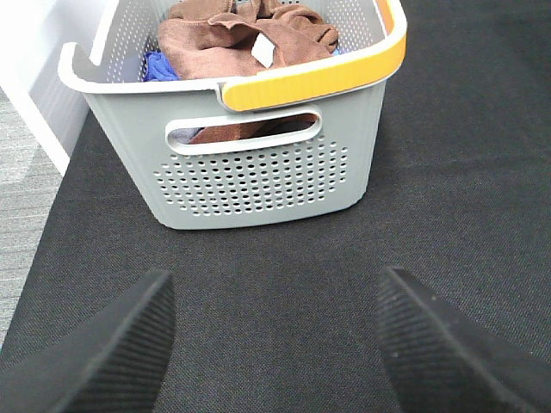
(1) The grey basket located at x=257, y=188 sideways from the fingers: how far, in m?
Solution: left 0.011 meters
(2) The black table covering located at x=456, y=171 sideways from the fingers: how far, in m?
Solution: right 0.204 meters
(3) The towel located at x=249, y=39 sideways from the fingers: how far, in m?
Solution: left 0.023 meters
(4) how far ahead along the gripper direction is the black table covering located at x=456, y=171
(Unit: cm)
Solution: roughly 33.7 centimeters
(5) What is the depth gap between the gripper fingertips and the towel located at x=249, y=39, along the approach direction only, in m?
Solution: roughly 0.445 meters
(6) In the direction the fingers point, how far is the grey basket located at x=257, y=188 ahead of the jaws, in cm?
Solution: roughly 26.1 centimeters
